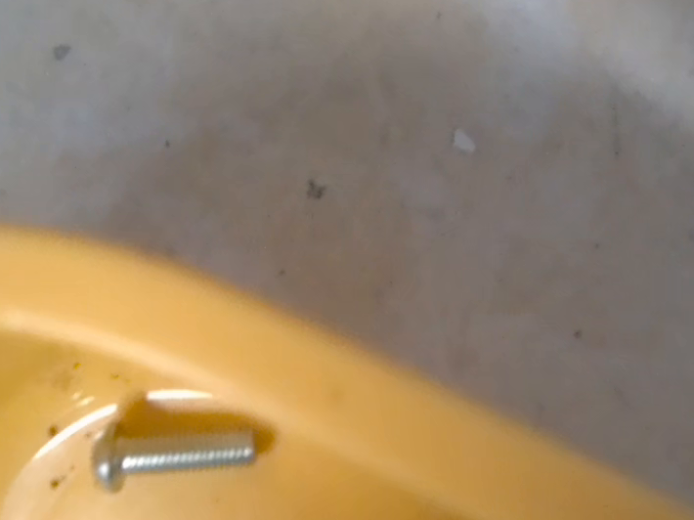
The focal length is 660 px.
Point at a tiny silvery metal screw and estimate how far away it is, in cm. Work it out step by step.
Position in the image: (187, 453)
Opposite edges: (92, 462), (247, 431)
Apparent size = sqrt((247 - 92)^2 + (462 - 431)^2) = 158 px
Real size ≈ 2.3 cm
Depth = focal length * real size / apparent size = 660 * 2.3 / 158 = 9.6 cm
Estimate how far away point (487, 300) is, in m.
0.101
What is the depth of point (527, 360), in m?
0.102
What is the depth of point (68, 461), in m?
0.100
